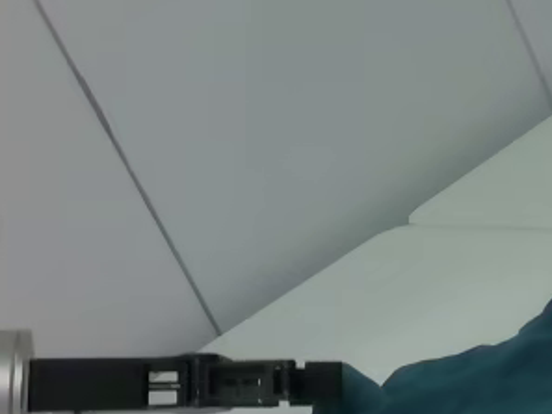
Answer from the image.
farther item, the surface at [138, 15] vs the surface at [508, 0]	the surface at [508, 0]
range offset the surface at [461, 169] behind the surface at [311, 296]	0.14 m
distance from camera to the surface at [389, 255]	0.89 m
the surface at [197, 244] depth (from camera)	0.94 m
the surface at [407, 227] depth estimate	0.94 m
